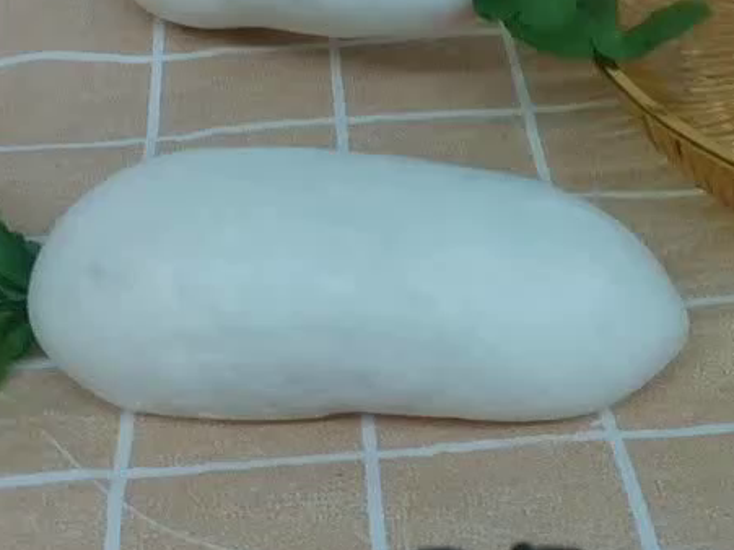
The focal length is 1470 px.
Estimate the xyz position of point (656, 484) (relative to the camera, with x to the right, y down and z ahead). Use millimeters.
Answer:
(56, 41, 282)

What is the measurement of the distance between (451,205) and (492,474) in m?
0.053

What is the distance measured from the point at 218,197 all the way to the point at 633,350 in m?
0.087

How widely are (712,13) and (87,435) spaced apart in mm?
208

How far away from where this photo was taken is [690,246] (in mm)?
334

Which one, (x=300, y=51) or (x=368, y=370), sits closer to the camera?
(x=368, y=370)

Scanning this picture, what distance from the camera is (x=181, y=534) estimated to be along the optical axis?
281 mm

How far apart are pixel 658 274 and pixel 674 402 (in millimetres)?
27

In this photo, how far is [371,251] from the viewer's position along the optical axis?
27.7 cm

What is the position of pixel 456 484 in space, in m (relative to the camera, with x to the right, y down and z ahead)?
(0.017, 0.041, 0.286)

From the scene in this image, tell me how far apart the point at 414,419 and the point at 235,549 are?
0.047 metres

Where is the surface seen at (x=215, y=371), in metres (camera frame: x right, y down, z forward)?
(-0.029, 0.019, 0.284)

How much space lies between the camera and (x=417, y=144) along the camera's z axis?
14.57 inches

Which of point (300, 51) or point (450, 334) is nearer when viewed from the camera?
point (450, 334)

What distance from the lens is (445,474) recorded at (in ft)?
0.945

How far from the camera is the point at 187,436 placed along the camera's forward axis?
300mm

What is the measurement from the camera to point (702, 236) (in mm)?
336

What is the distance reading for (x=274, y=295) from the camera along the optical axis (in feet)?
0.907

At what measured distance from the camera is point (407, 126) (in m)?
0.376

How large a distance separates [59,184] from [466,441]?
13.1 centimetres
